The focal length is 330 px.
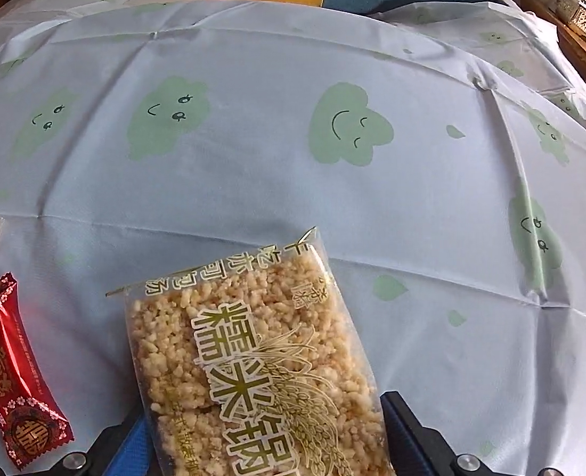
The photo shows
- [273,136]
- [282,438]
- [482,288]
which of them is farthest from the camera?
[273,136]

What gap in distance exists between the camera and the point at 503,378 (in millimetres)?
116

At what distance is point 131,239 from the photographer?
12.9 centimetres

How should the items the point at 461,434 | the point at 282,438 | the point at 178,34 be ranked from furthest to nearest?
the point at 178,34
the point at 461,434
the point at 282,438

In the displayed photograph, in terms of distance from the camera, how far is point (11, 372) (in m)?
0.083

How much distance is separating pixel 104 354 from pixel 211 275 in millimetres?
55

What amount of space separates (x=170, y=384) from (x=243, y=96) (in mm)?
153

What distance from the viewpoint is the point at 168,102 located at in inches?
6.64

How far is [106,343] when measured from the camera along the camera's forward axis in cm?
10.8

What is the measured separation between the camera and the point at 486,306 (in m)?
0.131

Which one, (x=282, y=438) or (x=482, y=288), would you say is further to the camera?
(x=482, y=288)

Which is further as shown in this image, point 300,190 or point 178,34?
point 178,34

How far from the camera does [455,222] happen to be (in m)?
0.149

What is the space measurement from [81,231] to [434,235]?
0.535ft

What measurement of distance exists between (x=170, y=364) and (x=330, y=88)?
0.559 feet

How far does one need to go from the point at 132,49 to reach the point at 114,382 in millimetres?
224

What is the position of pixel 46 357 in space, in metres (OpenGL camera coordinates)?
(-0.103, -0.044, -0.101)

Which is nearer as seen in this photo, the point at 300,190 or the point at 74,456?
the point at 74,456

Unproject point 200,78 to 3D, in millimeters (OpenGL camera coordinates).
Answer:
(-54, 101, -179)

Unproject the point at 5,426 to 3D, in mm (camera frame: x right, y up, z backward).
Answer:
(-111, -65, -73)

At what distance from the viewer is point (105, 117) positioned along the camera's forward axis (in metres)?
0.162

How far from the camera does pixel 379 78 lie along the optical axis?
194mm

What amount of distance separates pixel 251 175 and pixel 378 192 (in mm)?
59
